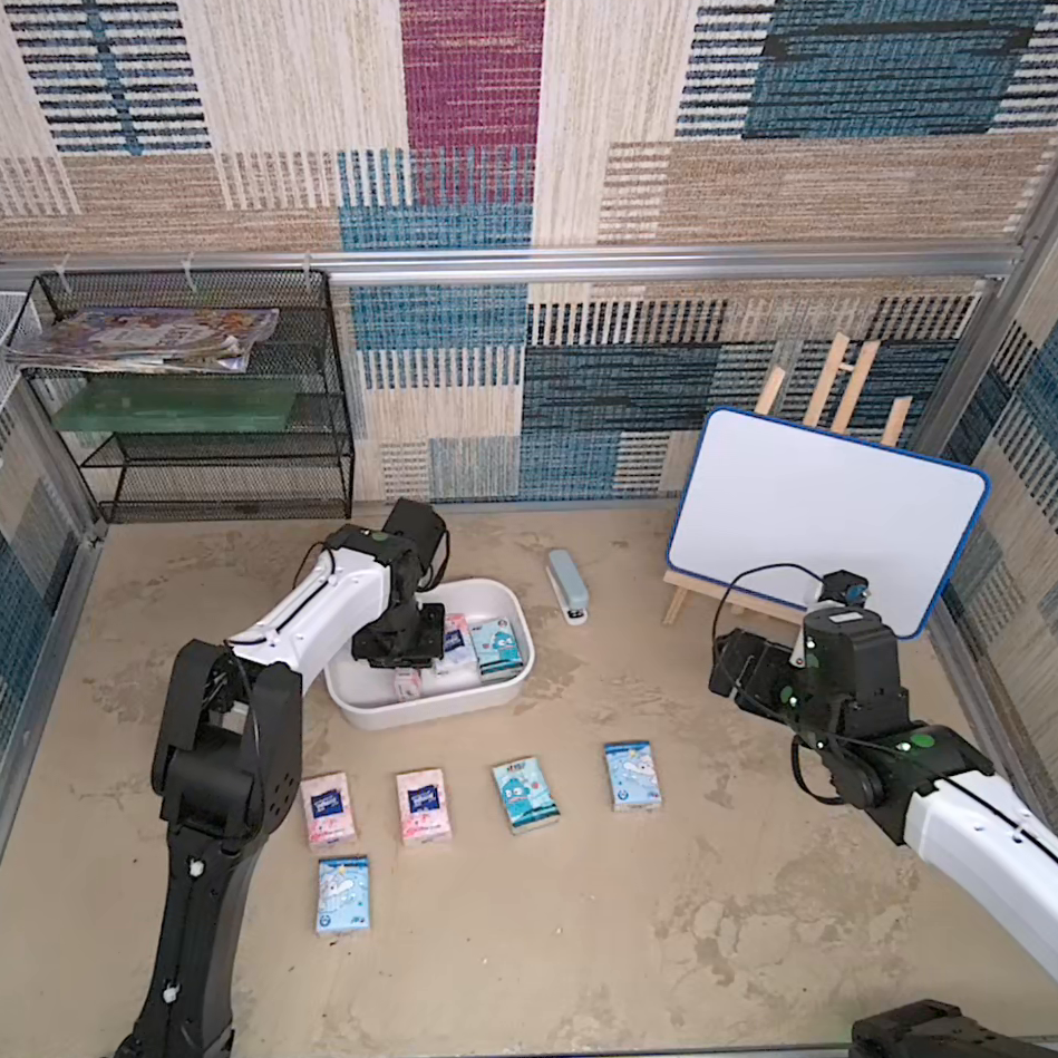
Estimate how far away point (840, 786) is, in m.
0.623
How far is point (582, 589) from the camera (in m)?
1.075
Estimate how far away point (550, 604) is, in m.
1.118
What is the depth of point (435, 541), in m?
0.881
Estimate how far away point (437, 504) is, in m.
1.258
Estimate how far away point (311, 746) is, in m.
0.990
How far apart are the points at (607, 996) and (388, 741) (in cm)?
35.8
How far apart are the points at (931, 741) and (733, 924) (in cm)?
35.4
